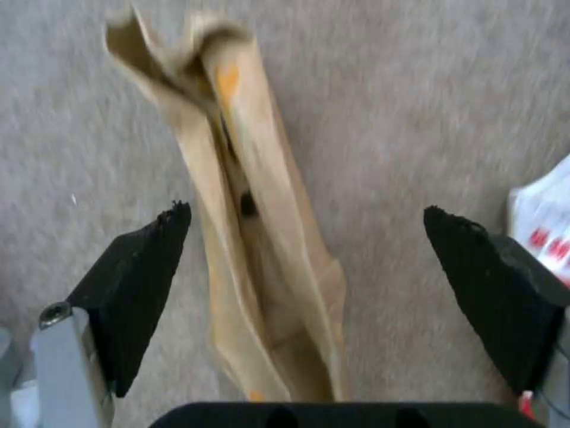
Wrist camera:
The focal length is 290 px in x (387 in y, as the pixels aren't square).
Depth of the spot at pixel x=334, y=156 from the viewer?
19 cm.

Which one is closer up, the spot at pixel x=212, y=213 or the spot at pixel x=389, y=137?
The spot at pixel x=212, y=213 is closer.

How much distance separates the camera from the spot at pixel x=342, y=102?
I'd estimate 19 cm.

camera to the spot at pixel x=357, y=261 distance pls
18 cm, roughly.

For this image, determine the depth of the spot at pixel x=450, y=391.
I'd say 16 cm.

From where this photo was taken, how far away is the spot at pixel x=502, y=101?
Looks like 18 cm.

